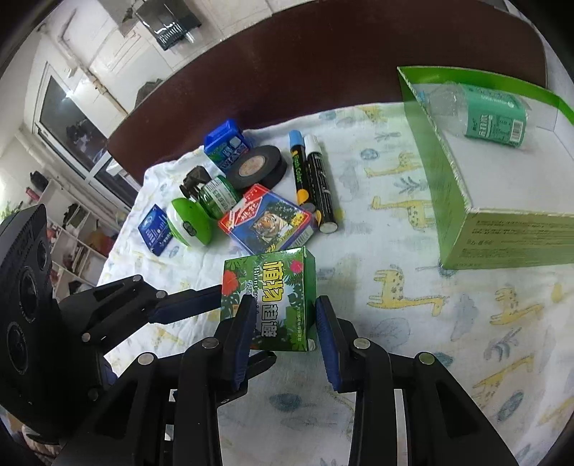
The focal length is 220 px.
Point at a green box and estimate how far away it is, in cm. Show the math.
Location: (280, 279)
Endpoints: (267, 349), (269, 252)
Span in the image = √((269 - 267)² + (349 - 252)²) = 97 px
Actual span ≈ 5.7 cm
Distance from the camera = focal length × actual span / span in the image = 220 × 5.7 / 97 = 12.9 cm
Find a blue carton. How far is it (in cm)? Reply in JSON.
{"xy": [226, 143], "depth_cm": 25.2}
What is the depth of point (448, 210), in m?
0.104
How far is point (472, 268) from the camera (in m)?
0.112
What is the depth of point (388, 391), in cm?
5.2
